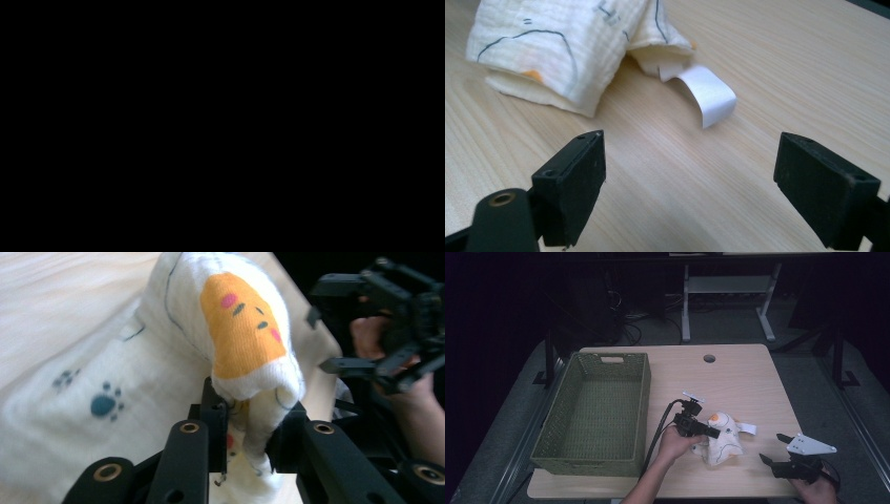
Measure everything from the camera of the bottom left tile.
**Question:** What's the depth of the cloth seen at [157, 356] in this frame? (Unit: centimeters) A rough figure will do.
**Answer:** 16 centimeters

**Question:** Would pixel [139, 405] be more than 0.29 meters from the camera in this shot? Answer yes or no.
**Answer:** No

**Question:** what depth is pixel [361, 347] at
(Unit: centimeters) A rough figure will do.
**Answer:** 26 centimeters

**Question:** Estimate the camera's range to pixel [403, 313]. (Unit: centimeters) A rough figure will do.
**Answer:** 21 centimeters

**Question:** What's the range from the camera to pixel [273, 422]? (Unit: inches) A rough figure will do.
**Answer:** 3 inches

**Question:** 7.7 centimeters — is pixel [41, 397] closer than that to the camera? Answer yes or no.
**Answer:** No

